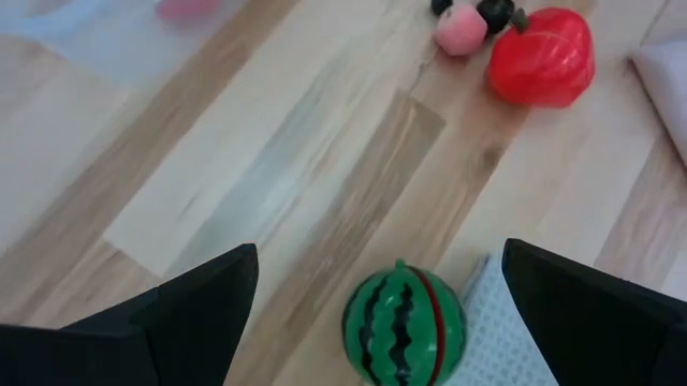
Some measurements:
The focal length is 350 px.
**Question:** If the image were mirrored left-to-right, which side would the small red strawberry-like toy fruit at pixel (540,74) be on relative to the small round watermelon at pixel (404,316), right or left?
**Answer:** left

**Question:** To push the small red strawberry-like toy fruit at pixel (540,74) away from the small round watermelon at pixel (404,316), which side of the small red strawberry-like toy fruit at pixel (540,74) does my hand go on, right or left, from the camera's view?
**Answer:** left

